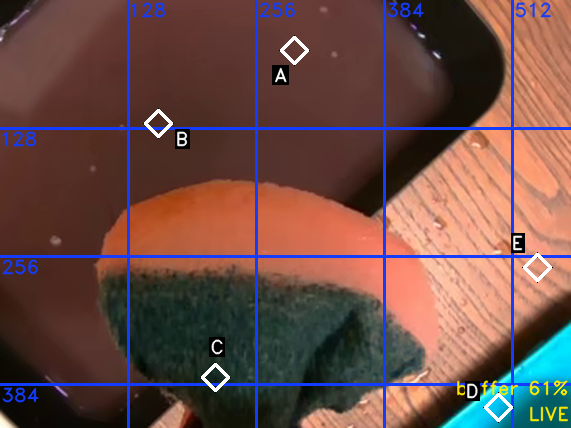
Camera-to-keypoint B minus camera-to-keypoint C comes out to 19 cm.
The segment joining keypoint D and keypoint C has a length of 27 cm.
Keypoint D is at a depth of 29 cm.
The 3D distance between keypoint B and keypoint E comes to 21 cm.
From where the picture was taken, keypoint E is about 30 cm away.
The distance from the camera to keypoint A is 27 cm.
